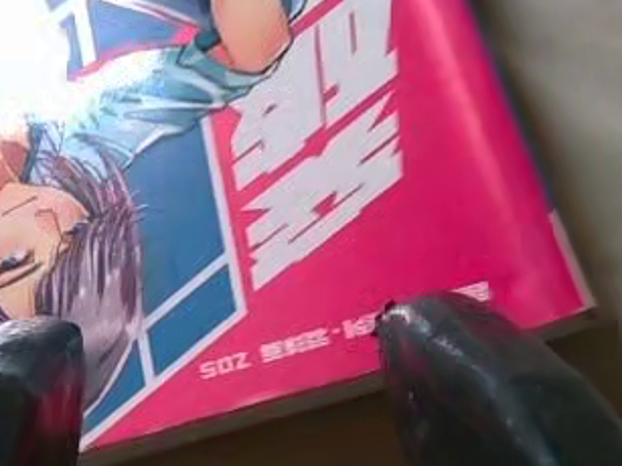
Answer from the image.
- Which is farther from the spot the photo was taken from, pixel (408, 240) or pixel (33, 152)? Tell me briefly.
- Pixel (33, 152), I'd say.
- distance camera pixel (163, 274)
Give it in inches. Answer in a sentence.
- The camera is 5.7 in from pixel (163, 274).
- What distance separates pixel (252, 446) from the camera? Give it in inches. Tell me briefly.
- Somewhere near 5.5 in.
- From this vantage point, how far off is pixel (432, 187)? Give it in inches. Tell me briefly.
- Roughly 5.4 in from the viewpoint.
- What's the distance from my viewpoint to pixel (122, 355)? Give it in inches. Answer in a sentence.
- Pixel (122, 355) sits about 5.5 in away.
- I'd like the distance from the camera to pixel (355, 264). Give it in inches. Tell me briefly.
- About 5.4 in.
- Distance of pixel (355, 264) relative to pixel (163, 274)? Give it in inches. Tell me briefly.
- roughly 1.4 in
